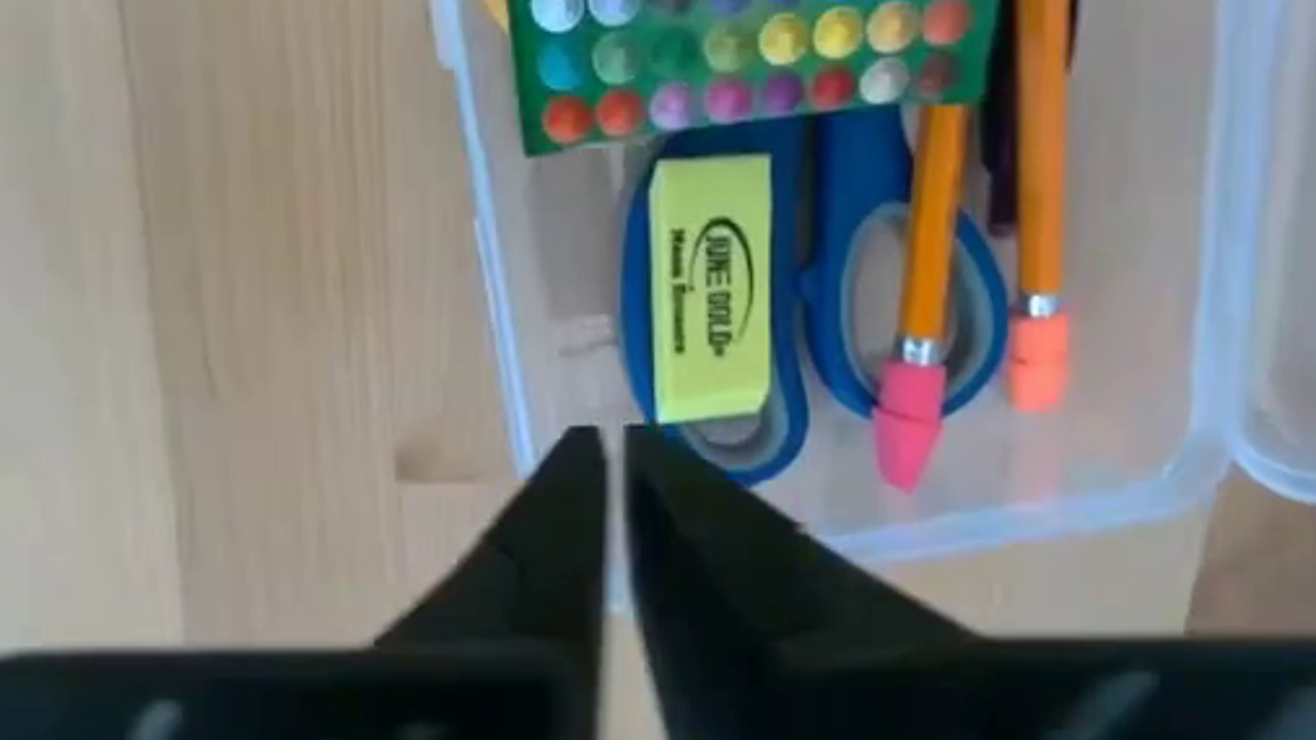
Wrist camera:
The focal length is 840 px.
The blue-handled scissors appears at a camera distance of 14.9 cm.
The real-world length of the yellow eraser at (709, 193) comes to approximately 4.7 cm.
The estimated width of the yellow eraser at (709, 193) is 2.1 cm.
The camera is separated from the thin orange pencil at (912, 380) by 15.1 cm.
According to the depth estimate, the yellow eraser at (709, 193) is 14.5 cm from the camera.
